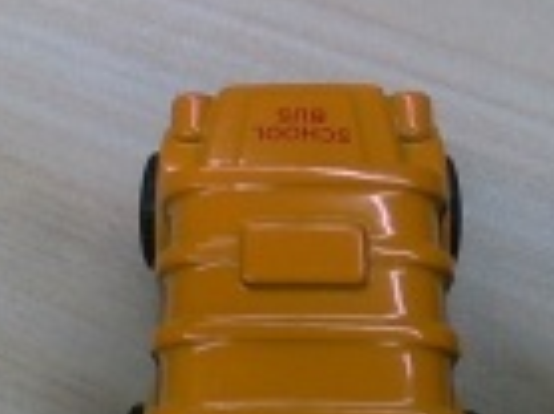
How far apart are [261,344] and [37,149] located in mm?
66

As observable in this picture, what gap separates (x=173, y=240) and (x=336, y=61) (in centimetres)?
6.0

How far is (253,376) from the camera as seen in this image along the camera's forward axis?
7.5 cm

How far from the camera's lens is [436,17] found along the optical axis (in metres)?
0.136

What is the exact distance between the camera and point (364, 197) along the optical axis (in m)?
0.081

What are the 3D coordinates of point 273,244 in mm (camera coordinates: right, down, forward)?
(-1, 3, 78)

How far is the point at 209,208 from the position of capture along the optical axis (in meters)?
0.081

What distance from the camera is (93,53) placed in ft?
0.440

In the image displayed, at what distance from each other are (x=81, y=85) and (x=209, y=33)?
2.2 centimetres

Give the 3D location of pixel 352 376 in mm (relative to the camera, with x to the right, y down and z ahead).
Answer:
(6, 14, 75)

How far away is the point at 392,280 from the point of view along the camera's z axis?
8.0cm

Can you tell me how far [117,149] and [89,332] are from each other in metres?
0.028

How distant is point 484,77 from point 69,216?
6.5cm

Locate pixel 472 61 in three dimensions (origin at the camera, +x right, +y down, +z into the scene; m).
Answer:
(0.029, -0.022, 0.133)

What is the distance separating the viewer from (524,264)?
121 mm

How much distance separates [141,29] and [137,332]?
49 mm

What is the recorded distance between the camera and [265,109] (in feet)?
0.287

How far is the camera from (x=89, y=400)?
0.115 m
